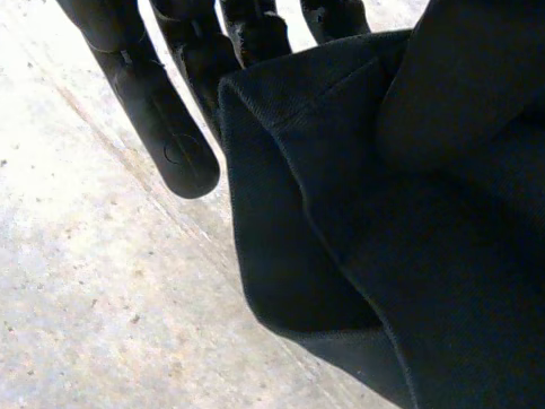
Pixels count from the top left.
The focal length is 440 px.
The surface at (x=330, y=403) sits 0.600 meters from the camera.
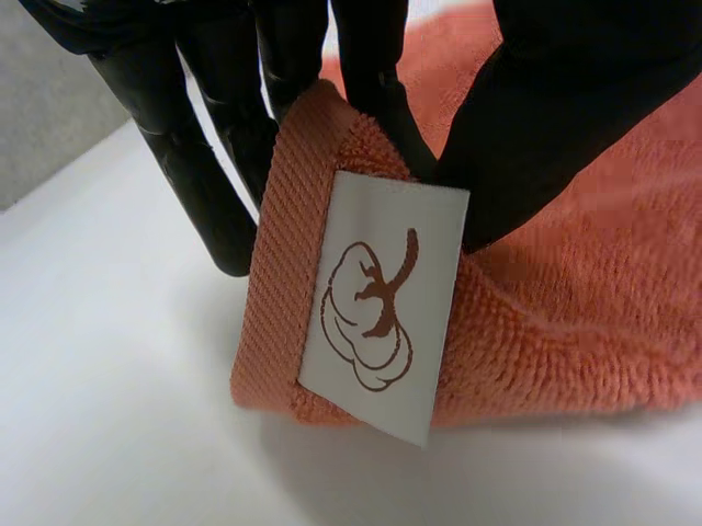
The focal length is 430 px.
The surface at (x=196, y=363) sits 0.238 meters from the camera.
